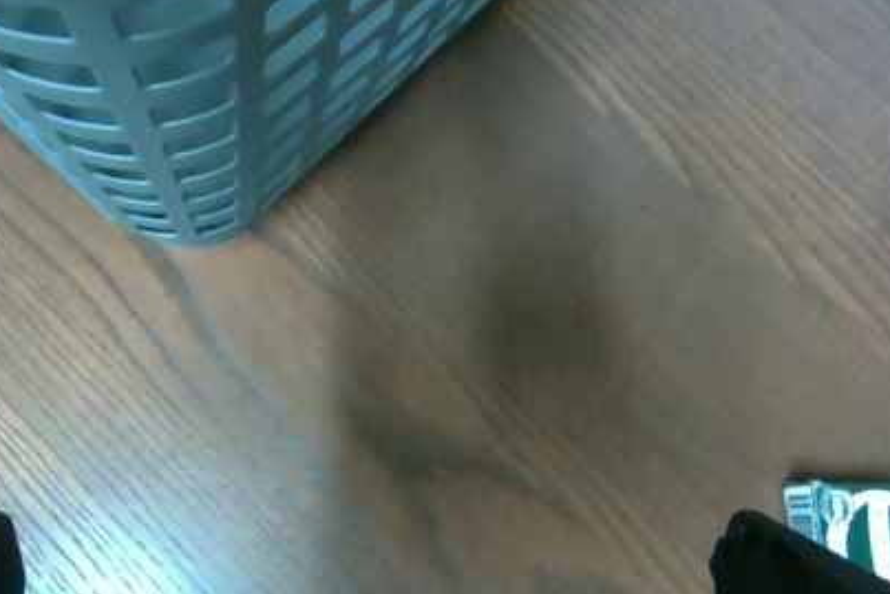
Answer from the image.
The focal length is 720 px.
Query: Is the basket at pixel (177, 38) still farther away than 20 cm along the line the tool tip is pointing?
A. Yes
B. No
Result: B
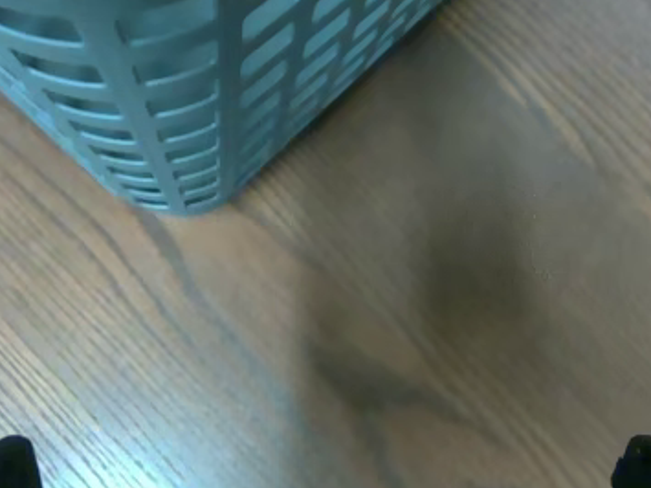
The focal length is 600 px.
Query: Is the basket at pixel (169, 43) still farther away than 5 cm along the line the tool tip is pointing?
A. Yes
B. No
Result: A
